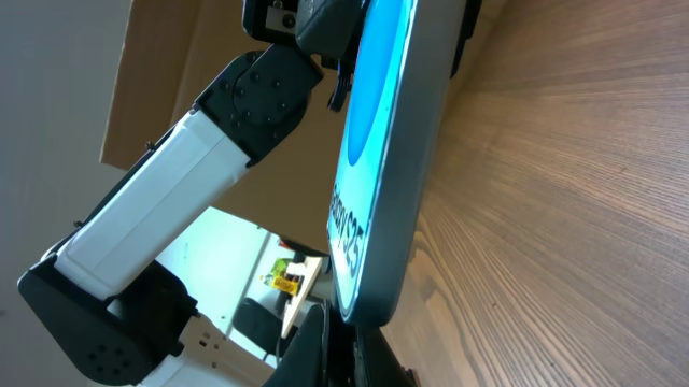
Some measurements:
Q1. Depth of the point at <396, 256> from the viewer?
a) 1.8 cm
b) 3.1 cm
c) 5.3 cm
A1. c

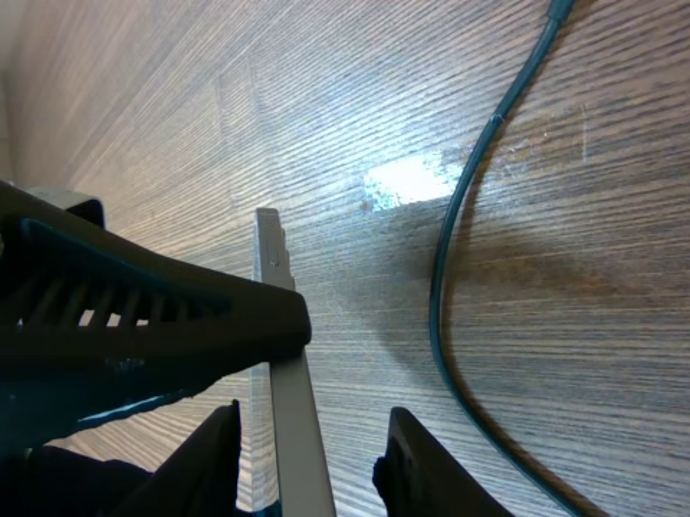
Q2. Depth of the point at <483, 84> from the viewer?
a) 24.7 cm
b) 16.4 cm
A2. b

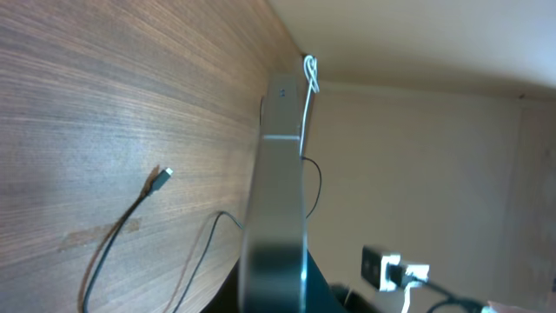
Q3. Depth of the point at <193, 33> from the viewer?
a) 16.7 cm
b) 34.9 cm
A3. b

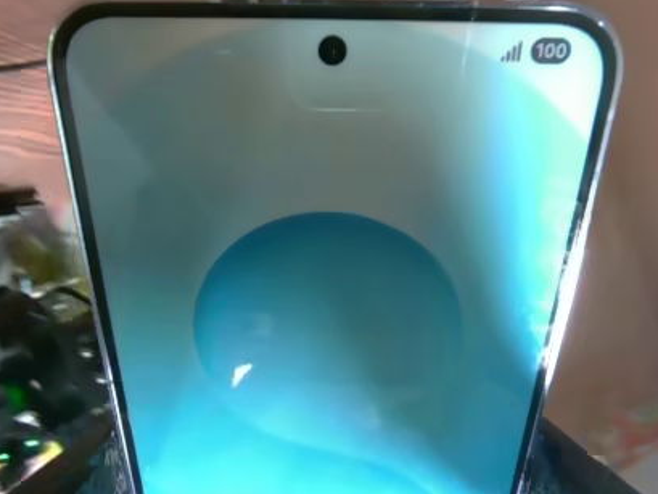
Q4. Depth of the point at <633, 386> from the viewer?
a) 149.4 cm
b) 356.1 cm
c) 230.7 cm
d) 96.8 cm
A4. d

